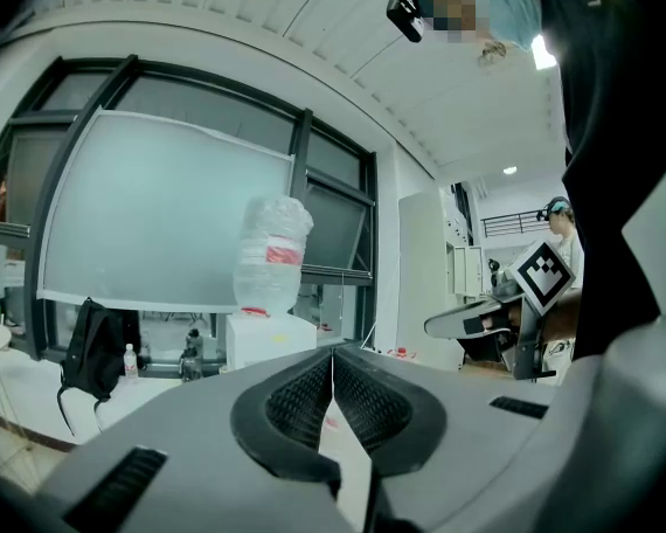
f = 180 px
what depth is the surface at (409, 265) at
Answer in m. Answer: 1.56
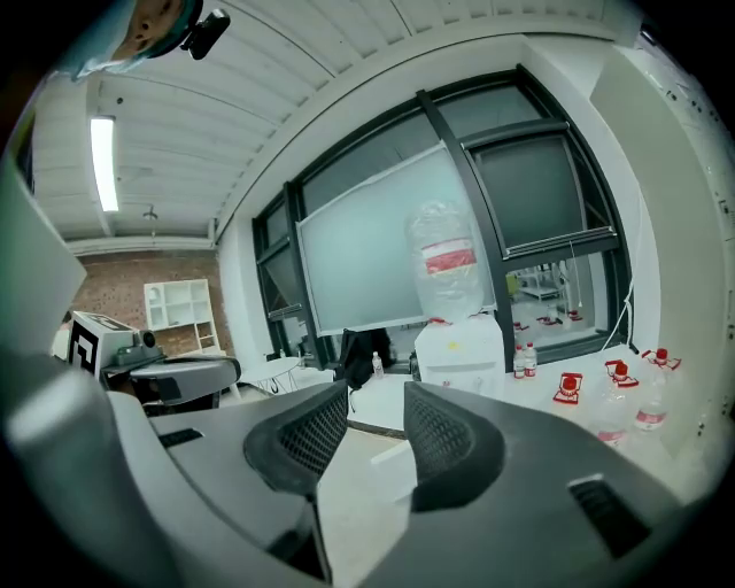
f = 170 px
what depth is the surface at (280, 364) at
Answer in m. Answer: 1.36
